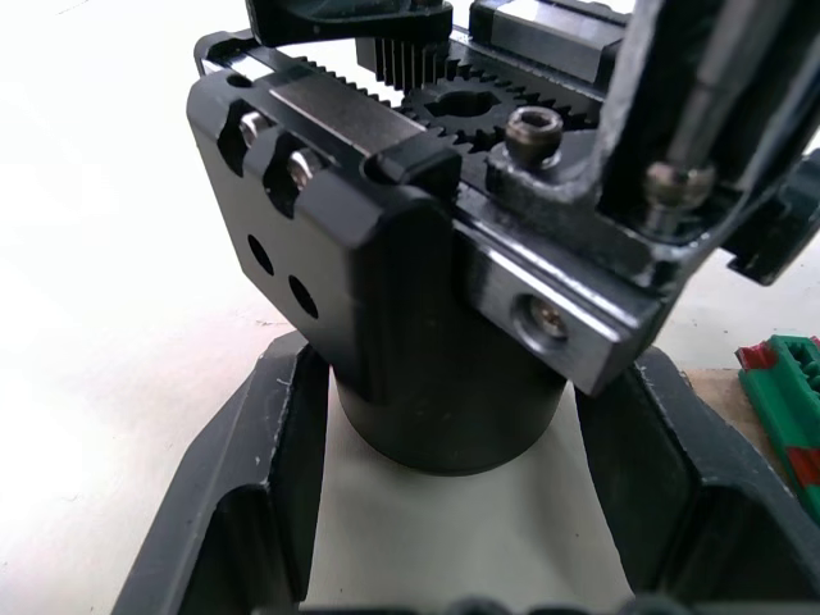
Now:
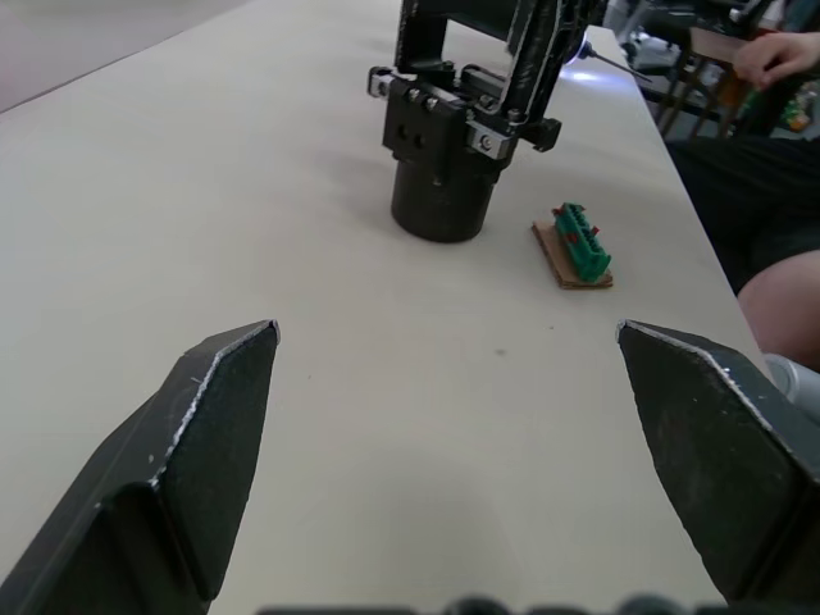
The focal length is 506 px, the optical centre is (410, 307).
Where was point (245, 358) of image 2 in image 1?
on the gripper
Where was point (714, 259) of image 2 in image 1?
out of view
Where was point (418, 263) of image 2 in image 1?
[361, 550]
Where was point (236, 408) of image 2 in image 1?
on the gripper
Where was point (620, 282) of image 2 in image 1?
out of view
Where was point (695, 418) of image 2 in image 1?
on the gripper
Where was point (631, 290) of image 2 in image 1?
out of view
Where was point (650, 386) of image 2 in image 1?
on the gripper
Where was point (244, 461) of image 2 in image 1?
on the gripper
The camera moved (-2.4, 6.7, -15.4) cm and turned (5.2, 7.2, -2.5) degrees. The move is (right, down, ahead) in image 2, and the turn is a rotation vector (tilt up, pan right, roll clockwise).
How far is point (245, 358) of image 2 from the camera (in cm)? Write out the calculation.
Same point in image 1: it moves with the camera, so can't triangulate
Estimated depth ≈ 8.3 cm
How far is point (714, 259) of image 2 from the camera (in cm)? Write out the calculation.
Same point in image 1: out of view, so can't triangulate
Estimated depth ≈ 27.2 cm
